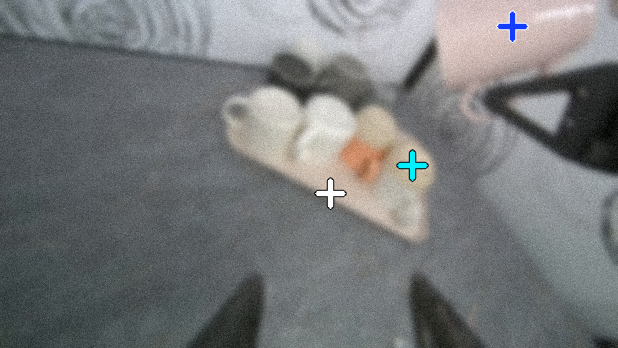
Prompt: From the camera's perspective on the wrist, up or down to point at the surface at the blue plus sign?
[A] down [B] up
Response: B

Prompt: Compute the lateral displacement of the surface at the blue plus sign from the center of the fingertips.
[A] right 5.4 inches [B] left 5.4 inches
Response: A

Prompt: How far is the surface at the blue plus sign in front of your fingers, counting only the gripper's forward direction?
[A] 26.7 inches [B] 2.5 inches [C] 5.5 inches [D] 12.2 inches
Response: C

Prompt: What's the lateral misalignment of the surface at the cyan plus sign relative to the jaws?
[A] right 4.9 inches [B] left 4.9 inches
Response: A

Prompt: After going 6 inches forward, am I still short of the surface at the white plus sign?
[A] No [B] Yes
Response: B

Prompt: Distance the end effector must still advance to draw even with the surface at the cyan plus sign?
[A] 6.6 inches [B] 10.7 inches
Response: B

